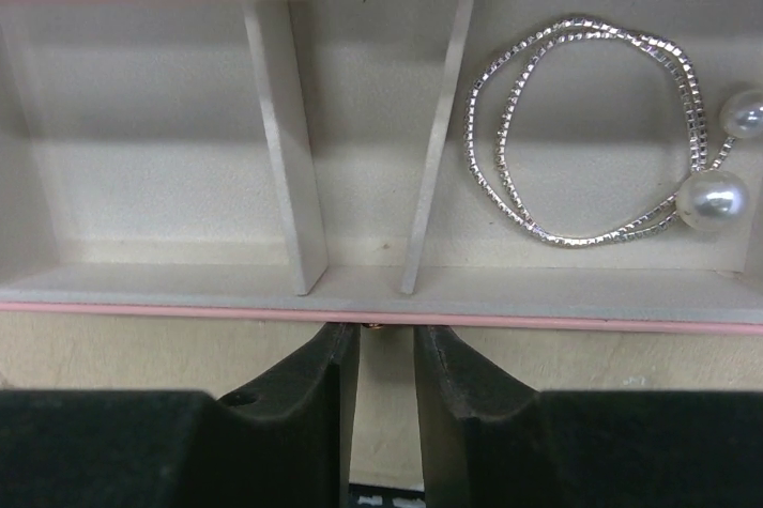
[request] depth of the white pearl located at (x=711, y=202)
(Unit: centimetres) Digits only.
[reply] 12.8
[request] how much left or right till im lined up with the white pearl located at (x=711, y=202)
(Unit: centimetres) Digits only. Positive means right.
[reply] 9.1
